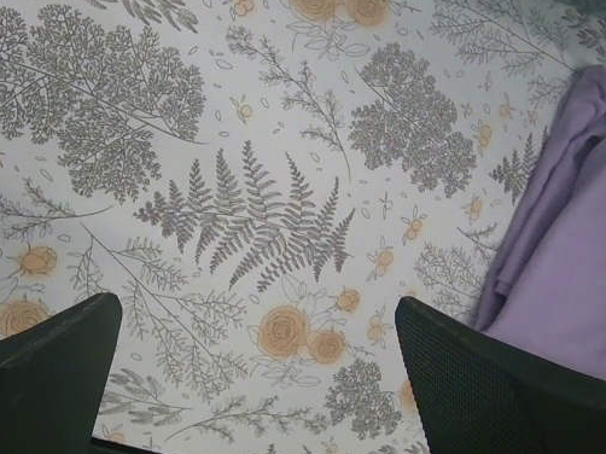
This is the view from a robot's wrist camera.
- With respect to the gripper, is the purple fabric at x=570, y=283 located on the left or on the right?
= right
- Give the along-axis distance from the fingertip plane to the purple fabric. Answer in millimeters. Digits only.
= 159
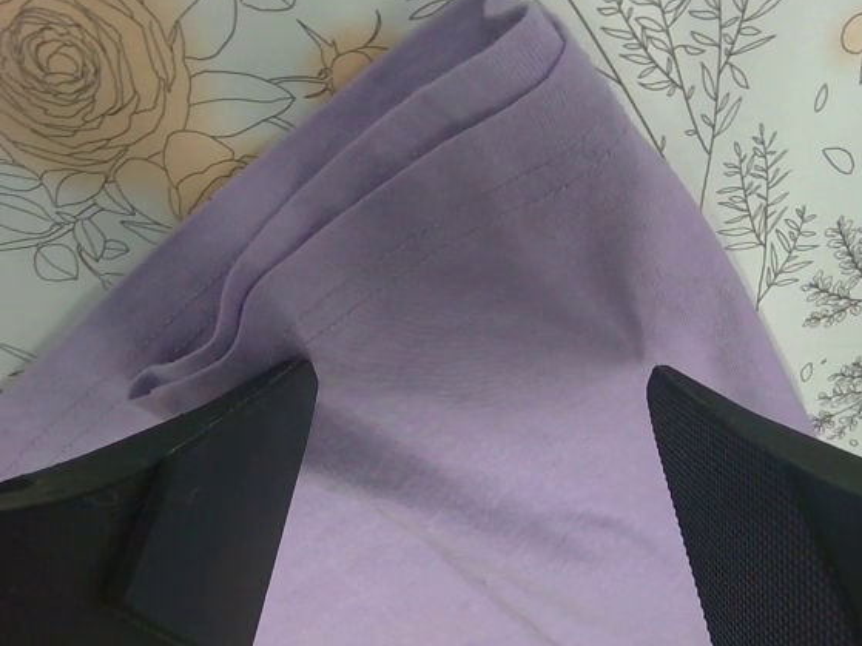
- Give the along-axis distance from the fingertip plane to the purple fabric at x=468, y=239. Answer in millimeters. Digits only.
= 18
